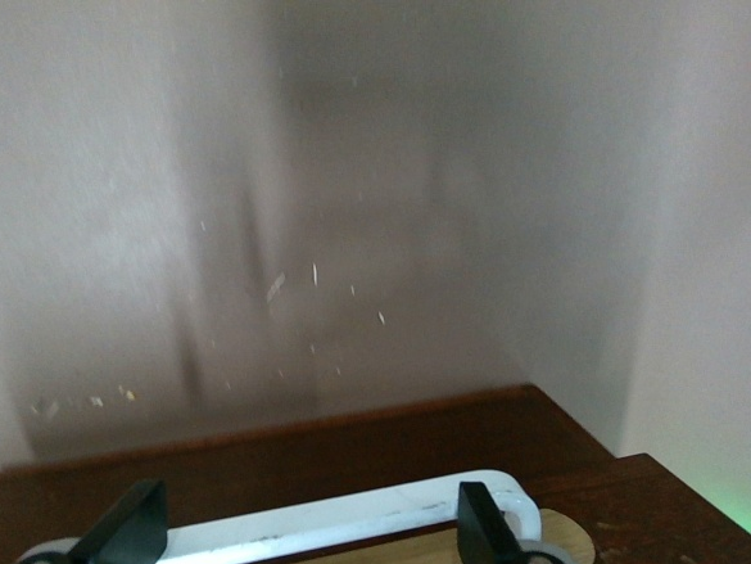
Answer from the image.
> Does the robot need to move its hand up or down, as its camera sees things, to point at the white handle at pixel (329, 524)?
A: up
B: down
B
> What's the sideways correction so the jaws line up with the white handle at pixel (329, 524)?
Right by 0.5 centimetres
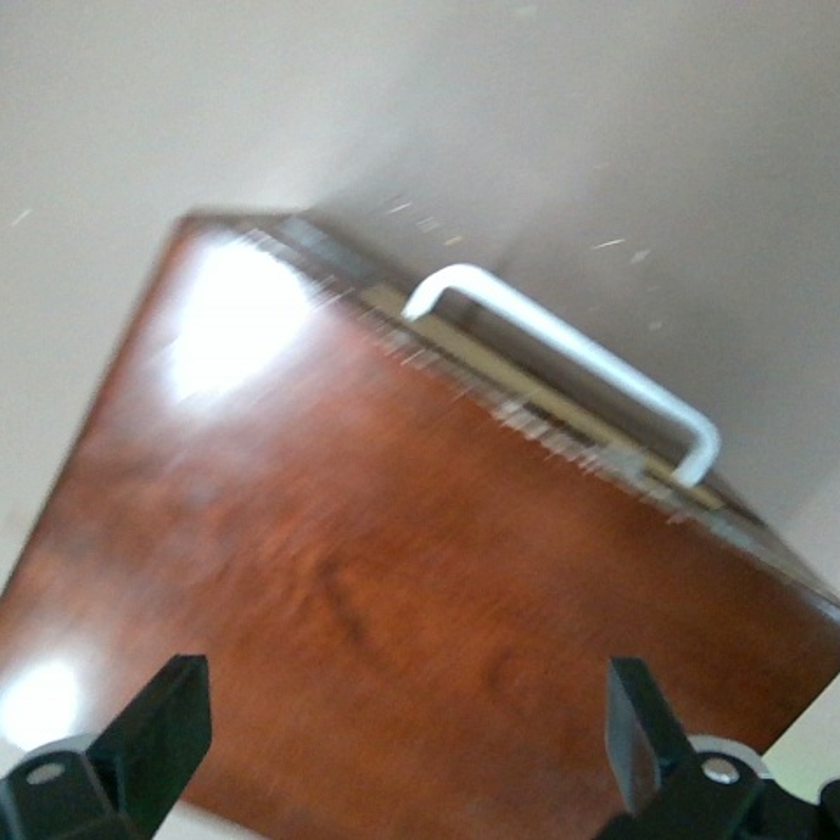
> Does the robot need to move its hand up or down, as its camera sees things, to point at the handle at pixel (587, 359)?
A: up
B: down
A
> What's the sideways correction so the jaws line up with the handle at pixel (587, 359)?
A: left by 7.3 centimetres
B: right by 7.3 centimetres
B
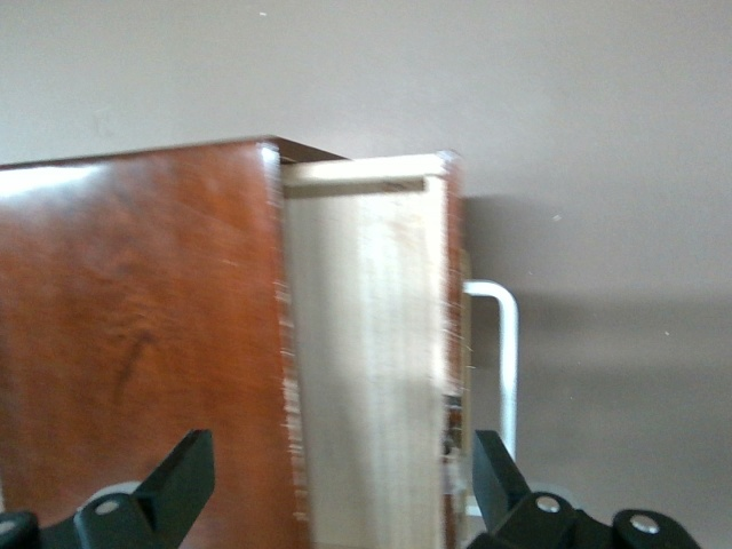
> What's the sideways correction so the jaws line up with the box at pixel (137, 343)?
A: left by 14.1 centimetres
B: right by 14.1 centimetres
A
